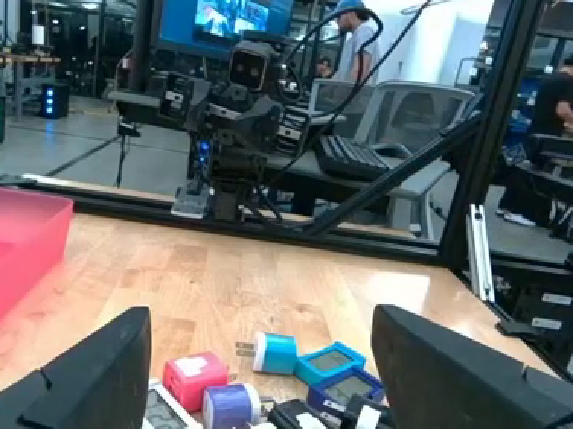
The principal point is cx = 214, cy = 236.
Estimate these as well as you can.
How is the teal flat watch positioned relative to the gripper's fingertips? Answer with x, y, z in cm, where the camera axes are x right, y up, z backward. Answer: 9.2, -9.2, -31.9
